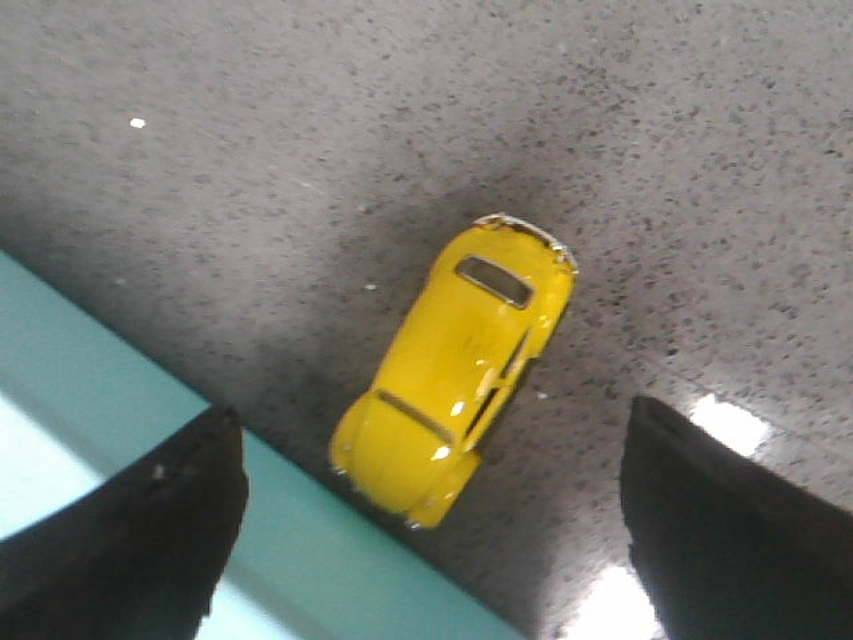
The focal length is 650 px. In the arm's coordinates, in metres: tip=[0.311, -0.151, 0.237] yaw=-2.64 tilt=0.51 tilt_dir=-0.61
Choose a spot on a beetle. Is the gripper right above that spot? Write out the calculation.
Beetle: pixel (453, 367)
Going straight down, the gripper lands at: (487, 427)
Offset right in the picture ≈ -0.009 m
Offset up in the picture ≈ 0.019 m
Picture right, in the arm's axes = (cos(yaw), sin(yaw)) = (cos(-2.64), sin(-2.64)) = (-0.877, -0.481)
Picture up, in the arm's axes = (-sin(yaw), cos(yaw)) = (0.481, -0.877)
Move = offset right × picture right + offset up × picture up = -0.009 × (-0.877, -0.481) + 0.019 × (0.481, -0.877) = (0.017, -0.012) m
New position = tip + move = (0.311, -0.151) + (0.017, -0.012) = (0.328, -0.163) m
Length of the move = √(0.017² + (-0.012)²) = 0.021 m
Lined up (within 0.02 m)? 0.021 ≥ 0.02, so no
